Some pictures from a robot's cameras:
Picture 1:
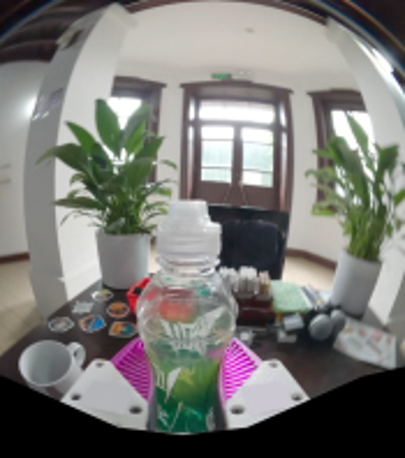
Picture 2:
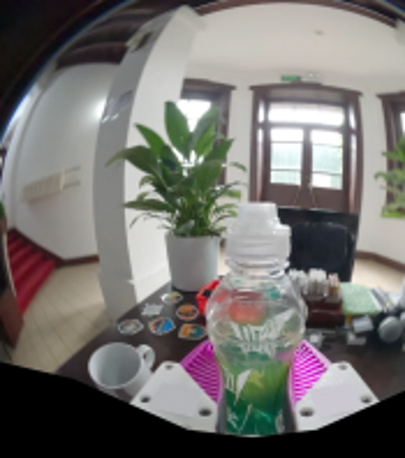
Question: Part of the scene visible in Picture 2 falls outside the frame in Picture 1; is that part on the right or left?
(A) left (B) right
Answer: (A)

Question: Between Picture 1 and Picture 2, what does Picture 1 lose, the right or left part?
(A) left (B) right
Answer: (A)

